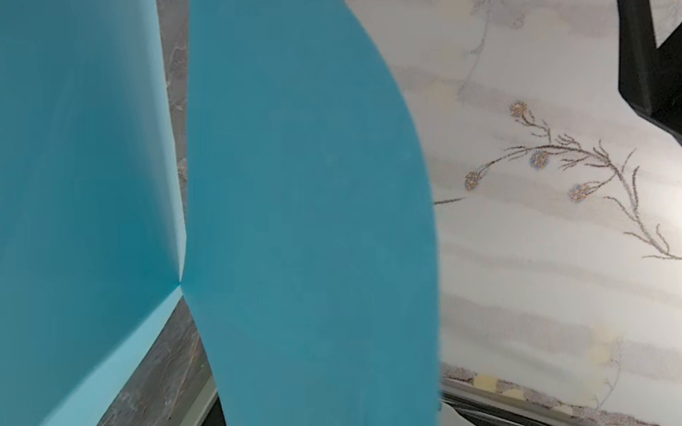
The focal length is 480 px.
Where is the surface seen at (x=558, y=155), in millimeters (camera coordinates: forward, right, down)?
(571, 264, -66)

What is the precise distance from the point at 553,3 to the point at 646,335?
443 mm

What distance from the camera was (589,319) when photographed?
663mm

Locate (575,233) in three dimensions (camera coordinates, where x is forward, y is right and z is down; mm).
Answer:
(612, 303, 24)

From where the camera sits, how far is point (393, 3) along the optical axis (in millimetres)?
532

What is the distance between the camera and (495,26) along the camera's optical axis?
0.522 m

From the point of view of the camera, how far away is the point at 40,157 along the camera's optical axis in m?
0.151

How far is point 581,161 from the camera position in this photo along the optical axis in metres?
0.568

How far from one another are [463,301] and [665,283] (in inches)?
10.23

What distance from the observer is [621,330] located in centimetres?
65.8

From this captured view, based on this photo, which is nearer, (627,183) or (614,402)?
(627,183)

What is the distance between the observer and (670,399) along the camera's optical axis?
2.256 feet

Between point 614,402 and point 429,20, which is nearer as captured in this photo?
point 429,20

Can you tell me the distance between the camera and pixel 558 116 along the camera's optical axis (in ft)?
1.804

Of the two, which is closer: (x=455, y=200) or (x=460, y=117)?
(x=460, y=117)

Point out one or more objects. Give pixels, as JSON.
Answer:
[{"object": "blue sheet", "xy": [310, 136]}]

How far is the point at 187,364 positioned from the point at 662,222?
565mm

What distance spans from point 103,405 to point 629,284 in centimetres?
63.0
